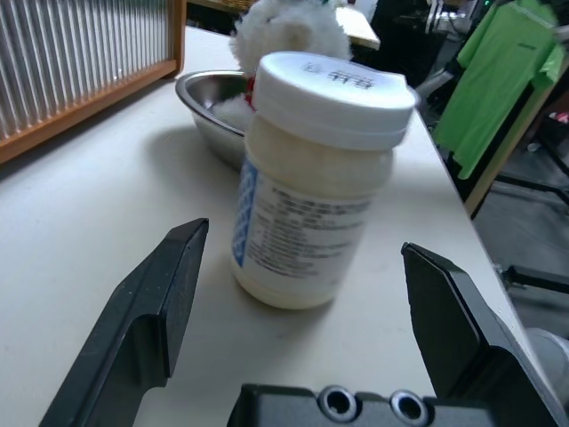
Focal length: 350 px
The Euclidean distance from the fluffy white toy at column 289, row 31 to the white bottle at column 314, row 177 measures 12.7 centimetres.
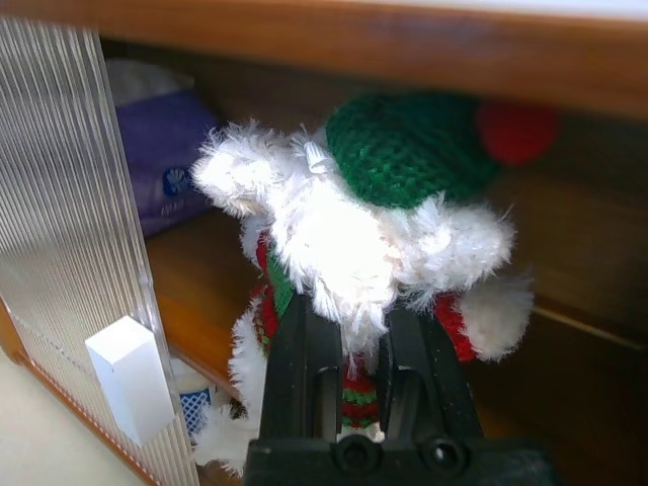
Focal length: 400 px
The Euclidean distance from point column 399, row 134 to point column 363, row 252 measures 2.6 centimetres.
